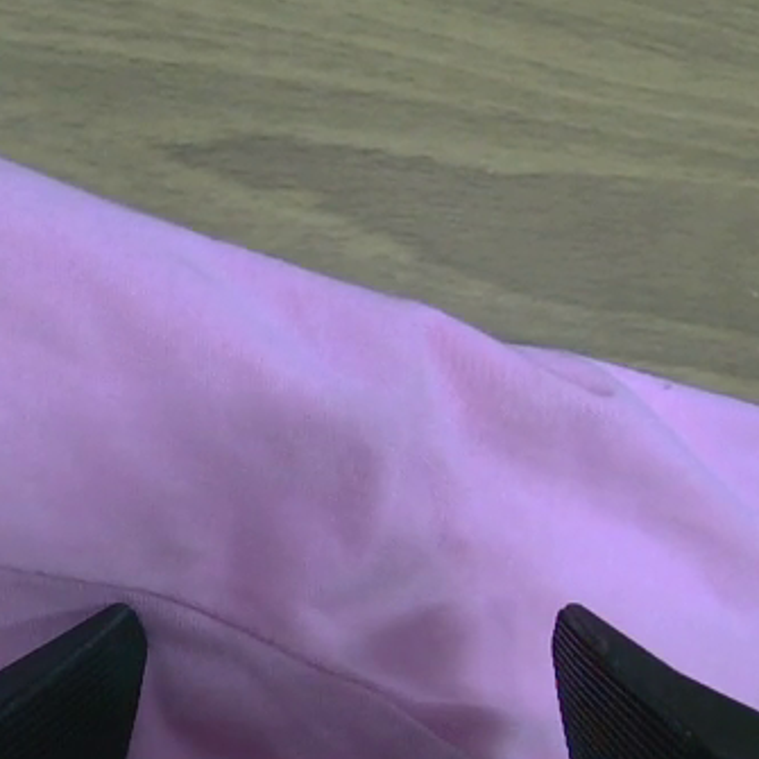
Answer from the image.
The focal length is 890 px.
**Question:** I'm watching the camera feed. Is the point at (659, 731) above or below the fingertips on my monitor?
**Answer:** below

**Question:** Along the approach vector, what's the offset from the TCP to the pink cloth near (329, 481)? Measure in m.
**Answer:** 0.023 meters

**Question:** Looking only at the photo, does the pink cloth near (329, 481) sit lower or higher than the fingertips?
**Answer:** higher

